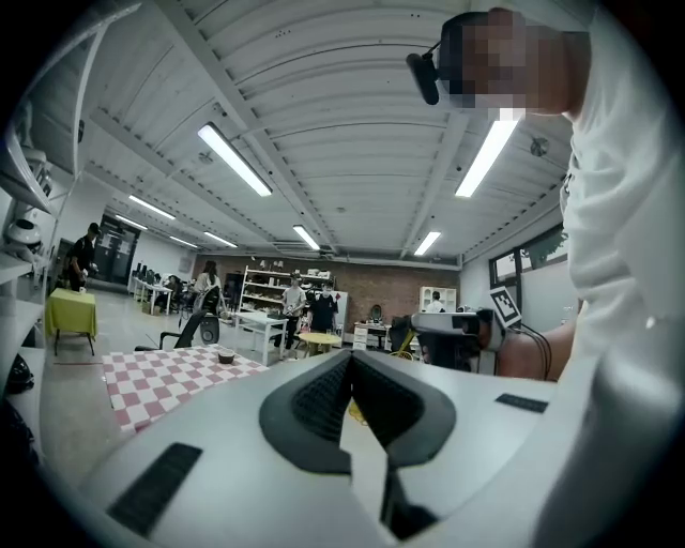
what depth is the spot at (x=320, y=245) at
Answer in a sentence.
The camera is separated from the spot at (x=320, y=245) by 480.0 cm.
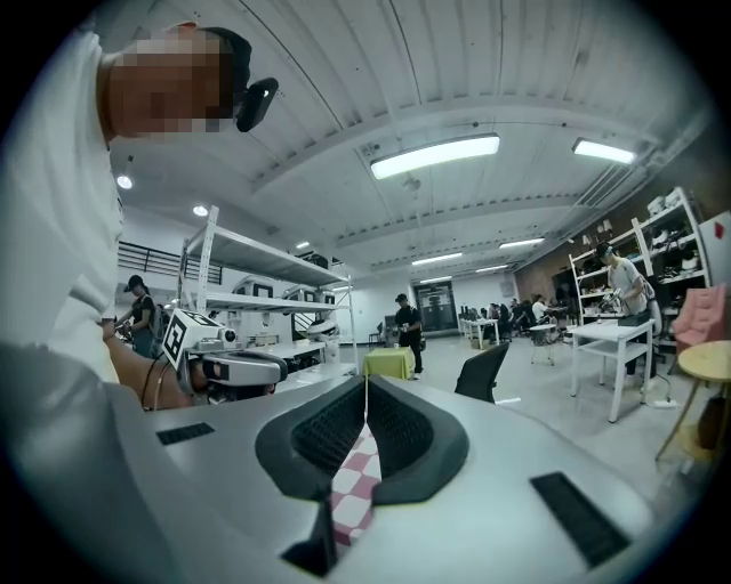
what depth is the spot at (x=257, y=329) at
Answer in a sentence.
The camera is separated from the spot at (x=257, y=329) by 475.4 cm.
